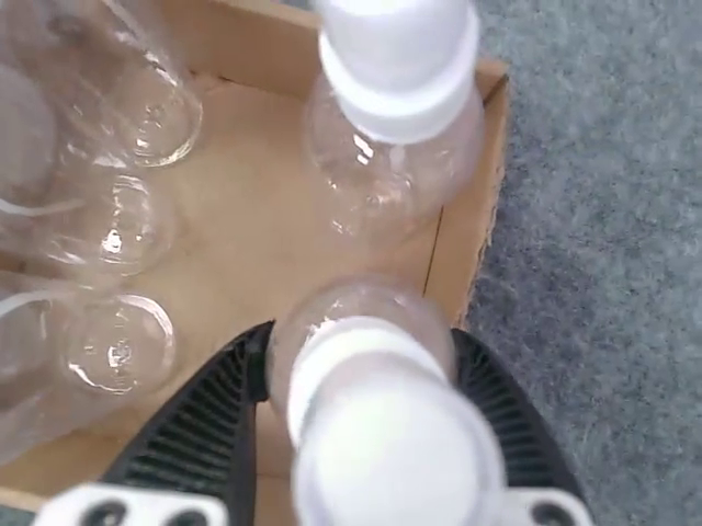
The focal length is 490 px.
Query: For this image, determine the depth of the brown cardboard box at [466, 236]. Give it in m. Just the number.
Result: 0.162
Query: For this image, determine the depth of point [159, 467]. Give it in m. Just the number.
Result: 0.084
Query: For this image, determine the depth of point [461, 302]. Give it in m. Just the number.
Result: 0.149
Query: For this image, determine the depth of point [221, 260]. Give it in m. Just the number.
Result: 0.194
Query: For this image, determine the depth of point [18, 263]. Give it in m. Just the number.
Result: 0.186
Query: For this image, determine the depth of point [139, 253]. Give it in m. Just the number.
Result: 0.192
